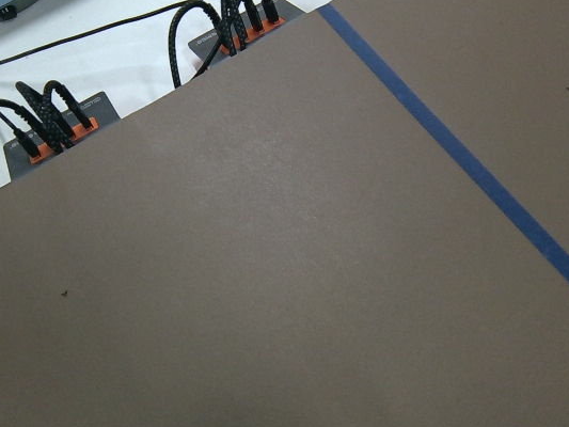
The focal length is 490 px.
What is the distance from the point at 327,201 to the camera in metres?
0.265

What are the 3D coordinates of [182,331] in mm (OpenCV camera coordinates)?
(-50, 58, 241)

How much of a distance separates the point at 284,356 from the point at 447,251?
0.316ft

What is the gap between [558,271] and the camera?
240 mm

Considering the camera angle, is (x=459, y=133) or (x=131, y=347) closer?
(x=131, y=347)

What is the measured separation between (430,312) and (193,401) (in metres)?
0.119

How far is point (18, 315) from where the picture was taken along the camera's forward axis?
250mm

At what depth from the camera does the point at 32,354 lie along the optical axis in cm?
24.0

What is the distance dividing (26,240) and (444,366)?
22.5 cm

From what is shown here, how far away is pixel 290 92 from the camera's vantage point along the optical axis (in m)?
0.296

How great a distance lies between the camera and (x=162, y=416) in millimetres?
224

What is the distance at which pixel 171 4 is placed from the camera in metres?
0.471

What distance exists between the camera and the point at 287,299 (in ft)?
0.800

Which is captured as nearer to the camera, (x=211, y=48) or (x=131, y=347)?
(x=131, y=347)

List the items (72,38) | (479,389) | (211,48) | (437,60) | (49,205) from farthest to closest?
1. (72,38)
2. (211,48)
3. (437,60)
4. (49,205)
5. (479,389)

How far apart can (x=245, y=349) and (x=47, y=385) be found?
0.318ft

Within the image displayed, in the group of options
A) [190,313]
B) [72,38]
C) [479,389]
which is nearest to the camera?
[479,389]

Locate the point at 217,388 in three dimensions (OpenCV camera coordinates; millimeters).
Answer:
(-31, 81, 228)

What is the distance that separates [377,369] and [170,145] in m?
0.167

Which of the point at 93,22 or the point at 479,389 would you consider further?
the point at 93,22

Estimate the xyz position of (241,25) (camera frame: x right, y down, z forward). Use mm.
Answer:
(-34, -148, 389)

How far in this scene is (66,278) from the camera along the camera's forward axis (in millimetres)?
256
